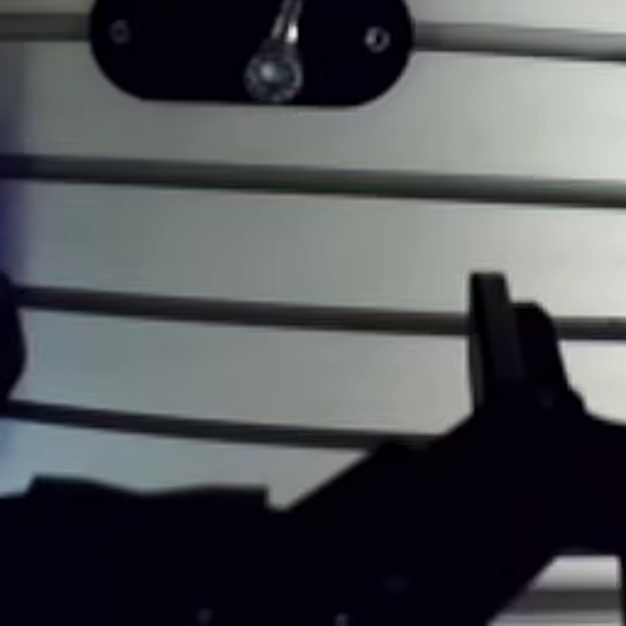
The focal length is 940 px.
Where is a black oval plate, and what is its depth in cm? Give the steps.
Location: (184, 13)
Edge pixels: (89, 29), (411, 37)
Span in pixels = √((411 - 89)² + (37 - 29)²) = 322 px
Actual span ≈ 10.4 cm
Distance from the camera = focal length × actual span / span in pixels = 940 × 10.4 / 322 = 30.4 cm
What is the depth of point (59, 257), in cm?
32.3
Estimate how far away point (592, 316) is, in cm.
32.7
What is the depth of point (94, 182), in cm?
31.6
